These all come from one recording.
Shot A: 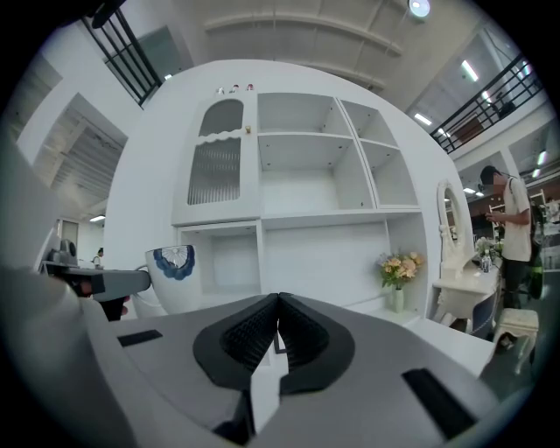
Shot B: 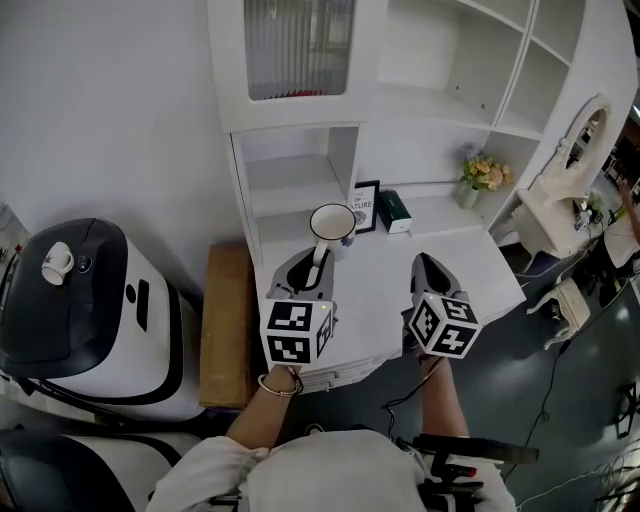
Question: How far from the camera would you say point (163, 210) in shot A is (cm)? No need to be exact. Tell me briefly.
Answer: It's roughly 59 centimeters from the lens.

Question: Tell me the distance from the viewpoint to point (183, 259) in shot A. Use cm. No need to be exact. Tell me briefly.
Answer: Approximately 14 centimeters.

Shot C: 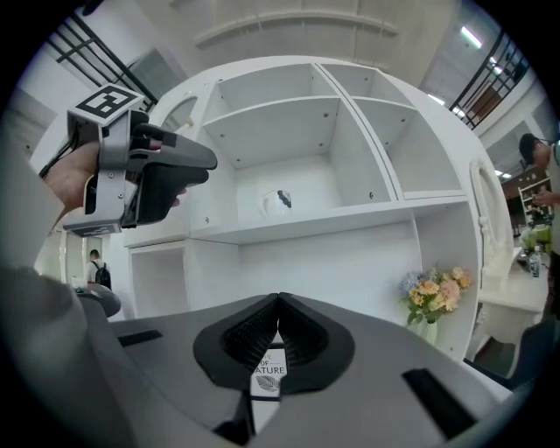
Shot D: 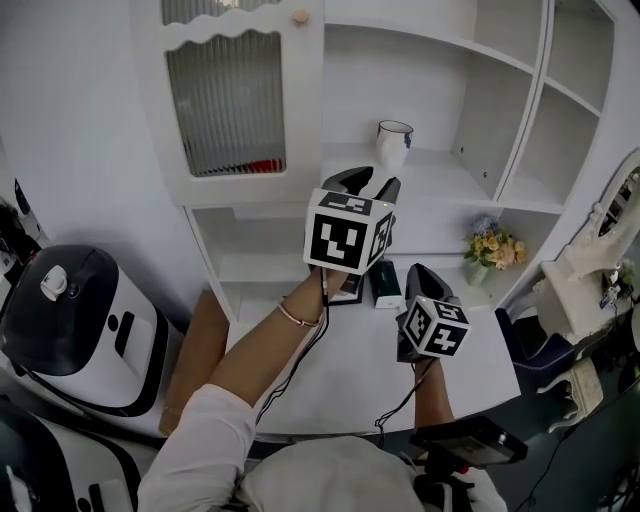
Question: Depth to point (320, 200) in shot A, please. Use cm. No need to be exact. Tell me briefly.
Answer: Somewhere near 65 centimeters.

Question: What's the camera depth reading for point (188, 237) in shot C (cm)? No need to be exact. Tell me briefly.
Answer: Looks like 23 centimeters.

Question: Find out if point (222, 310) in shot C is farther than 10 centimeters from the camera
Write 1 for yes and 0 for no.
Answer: 0

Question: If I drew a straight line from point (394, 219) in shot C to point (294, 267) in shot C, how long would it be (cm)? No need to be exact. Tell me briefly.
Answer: About 34 centimeters, straight-line.

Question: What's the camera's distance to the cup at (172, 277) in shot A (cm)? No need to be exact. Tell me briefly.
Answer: Maybe 13 centimeters.

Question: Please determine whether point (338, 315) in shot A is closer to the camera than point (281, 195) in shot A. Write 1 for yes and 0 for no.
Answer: 1

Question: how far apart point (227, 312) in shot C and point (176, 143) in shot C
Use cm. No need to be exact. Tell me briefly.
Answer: About 17 centimeters.

